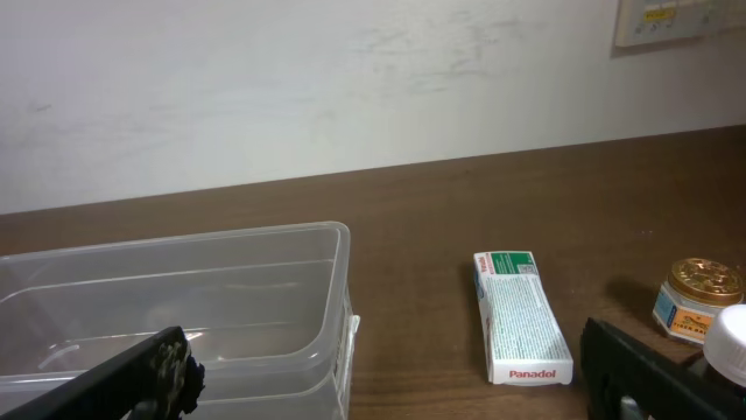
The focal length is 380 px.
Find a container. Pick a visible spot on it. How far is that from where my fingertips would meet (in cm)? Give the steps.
Where the fingertips would meet: pixel (368, 347), depth ≈ 9.5 cm
Container: pixel (703, 286), depth ≈ 25.1 cm
Forward = object depth - fingertip depth = 25.1 - 9.5 = 15.6 cm
Right of the fingertips ≈ 22.4 cm
Down from the fingertips ≈ 1.7 cm
Straight-line distance = √(forward² + right² + down²) = √(15.6² + 22.4² + 1.7²) = 27.3 cm
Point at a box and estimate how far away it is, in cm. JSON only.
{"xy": [529, 359], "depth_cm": 24.8}
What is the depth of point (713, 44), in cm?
54.5
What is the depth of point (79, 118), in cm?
60.4
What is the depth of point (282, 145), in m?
0.62
